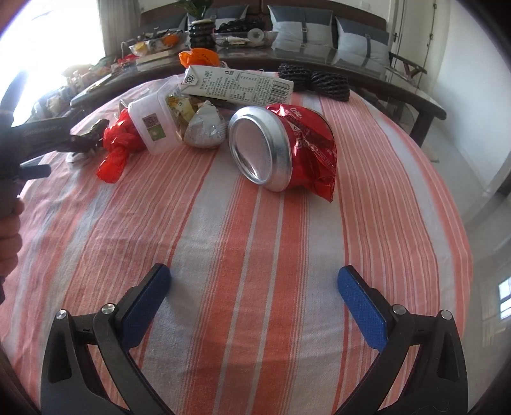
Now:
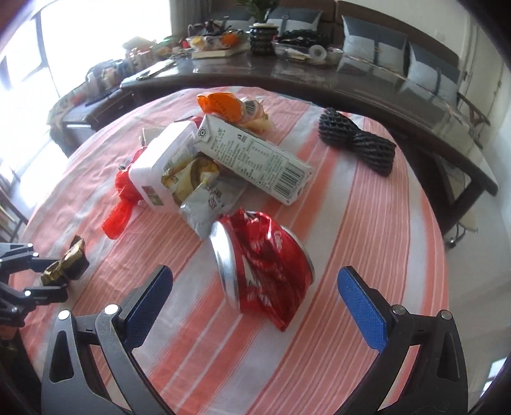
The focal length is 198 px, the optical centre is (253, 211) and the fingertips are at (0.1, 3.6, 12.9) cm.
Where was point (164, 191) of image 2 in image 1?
[168, 116]
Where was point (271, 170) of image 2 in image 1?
[261, 89]
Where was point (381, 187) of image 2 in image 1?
[346, 108]
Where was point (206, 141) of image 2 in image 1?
[194, 84]
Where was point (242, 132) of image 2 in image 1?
[229, 69]
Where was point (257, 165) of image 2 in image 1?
[248, 88]
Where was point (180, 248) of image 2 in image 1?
[190, 173]
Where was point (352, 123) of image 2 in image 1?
[305, 68]
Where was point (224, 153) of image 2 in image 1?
[214, 88]
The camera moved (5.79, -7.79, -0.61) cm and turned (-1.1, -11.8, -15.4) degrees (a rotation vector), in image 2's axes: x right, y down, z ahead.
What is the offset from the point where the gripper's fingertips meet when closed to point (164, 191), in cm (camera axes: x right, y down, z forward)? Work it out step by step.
In image 1: (168, 116)
Lens distortion: too large to triangulate
Depth by eye ≈ 15.3 cm
Right of the camera ≈ -7.4 cm
Down from the camera ≈ -1.7 cm
From the fingertips = (right, down, depth) - fingertips = (-7.4, -1.7, 15.3) - (0.1, 3.6, 12.9) = (-7.5, -5.3, 2.4) cm
Between the fingers? no
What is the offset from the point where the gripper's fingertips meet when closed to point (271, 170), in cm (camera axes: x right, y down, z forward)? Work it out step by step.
In image 1: (261, 89)
Lens distortion: too large to triangulate
Depth by eye ≈ 16.3 cm
Right of the camera = (x - centre x) · depth / focal length = (271 - 253) · 16.3 / 198 = 1.5 cm
Down from the camera = (y - centre y) · depth / focal length = (170 - 211) · 16.3 / 198 = -3.4 cm
From the fingertips = (right, down, depth) - fingertips = (1.5, -3.4, 16.3) - (0.1, 3.6, 12.9) = (1.4, -7.0, 3.4) cm
Between the fingers? no
